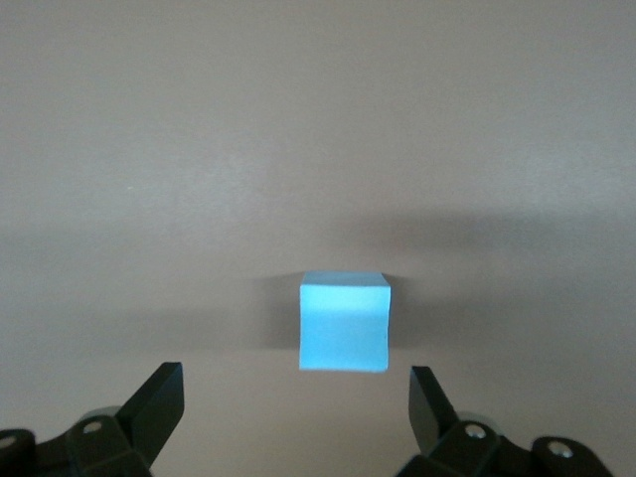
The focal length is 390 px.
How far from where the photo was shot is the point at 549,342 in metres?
0.309

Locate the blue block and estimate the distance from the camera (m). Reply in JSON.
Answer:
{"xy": [344, 321], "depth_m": 0.254}

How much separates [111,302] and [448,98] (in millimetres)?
317

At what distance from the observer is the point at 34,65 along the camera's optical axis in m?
0.304

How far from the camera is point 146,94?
11.95 inches

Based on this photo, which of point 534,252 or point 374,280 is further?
point 534,252

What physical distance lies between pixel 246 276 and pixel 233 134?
114 mm

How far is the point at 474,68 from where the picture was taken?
0.296m

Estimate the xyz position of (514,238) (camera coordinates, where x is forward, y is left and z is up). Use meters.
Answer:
(0.304, -0.153, 0.004)

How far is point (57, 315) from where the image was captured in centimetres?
31.8

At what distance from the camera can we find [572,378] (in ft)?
1.020

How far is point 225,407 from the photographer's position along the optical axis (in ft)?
1.050

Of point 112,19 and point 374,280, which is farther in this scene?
point 112,19

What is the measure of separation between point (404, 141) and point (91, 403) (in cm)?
33.8

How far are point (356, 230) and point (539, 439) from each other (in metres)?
0.217

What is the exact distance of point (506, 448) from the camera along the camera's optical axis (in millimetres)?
104

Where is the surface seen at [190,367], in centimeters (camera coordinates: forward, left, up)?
(31.8, 10.9, -10.3)

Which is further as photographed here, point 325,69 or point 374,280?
point 325,69
